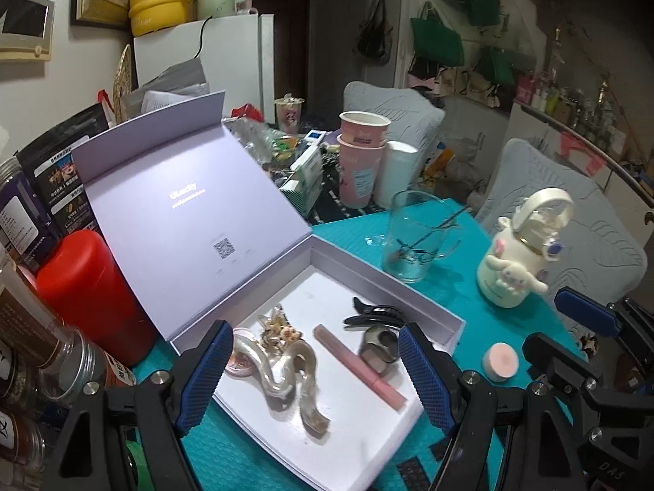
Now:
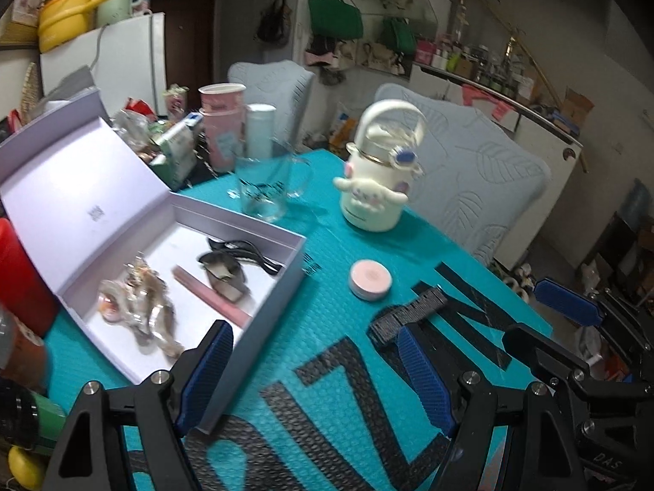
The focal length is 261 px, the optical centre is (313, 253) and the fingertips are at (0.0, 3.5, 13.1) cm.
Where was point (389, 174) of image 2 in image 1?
[536, 261]
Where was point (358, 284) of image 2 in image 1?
[494, 368]
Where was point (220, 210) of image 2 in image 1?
[370, 268]
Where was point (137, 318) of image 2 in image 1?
[278, 386]
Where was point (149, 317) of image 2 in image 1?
[295, 388]
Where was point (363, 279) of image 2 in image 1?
[498, 363]
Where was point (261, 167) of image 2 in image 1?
[419, 230]
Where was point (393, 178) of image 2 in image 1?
[538, 265]
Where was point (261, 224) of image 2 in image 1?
[414, 294]
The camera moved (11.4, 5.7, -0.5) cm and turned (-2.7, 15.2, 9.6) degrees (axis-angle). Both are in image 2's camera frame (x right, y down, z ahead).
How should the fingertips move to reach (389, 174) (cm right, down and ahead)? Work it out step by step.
Match in image 1: (536, 261)
Lens distortion: large, but it mostly cancels out here
Corrected for the turn = (536, 261) rotated by (2.7, -15.2, -9.6) degrees = (435, 222)
Shift in y = 222 - 174 = 48 px
Pixels from centre = 222 - 253 = -31 px
Depth = (focal length · move down - pixels from centre · move ahead) / shift = (261 · 5.7 - (-31) · (-0.5)) / 48 = (1487.7 - 15.5) / 48 = 1472.2 / 48 = 30.7 cm
Right of the camera ≈ 9.5 cm
Down from the camera ≈ -9.9 cm
Offset = (right, down, depth) - fingertips = (9.5, -9.9, 30.7) - (0.0, 3.5, 13.1) = (9.5, -13.4, 17.6) cm
Would the fingertips close on that exact spot? no
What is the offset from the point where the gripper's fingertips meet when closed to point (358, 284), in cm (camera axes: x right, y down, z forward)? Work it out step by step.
Match in image 1: (494, 368)
Lens distortion: too large to triangulate
Estimated depth ≈ 29.5 cm
Right of the camera = (x - centre x) · depth / focal length = (358 - 313) · 29.5 / 261 = 5.1 cm
Down from the camera = (y - centre y) · depth / focal length = (284 - 253) · 29.5 / 261 = 3.5 cm
Offset = (right, down, depth) - fingertips = (5.1, 3.5, 29.5) - (0.0, 3.5, 13.1) = (5.1, 0.0, 16.4) cm
Would the fingertips close on that exact spot? no
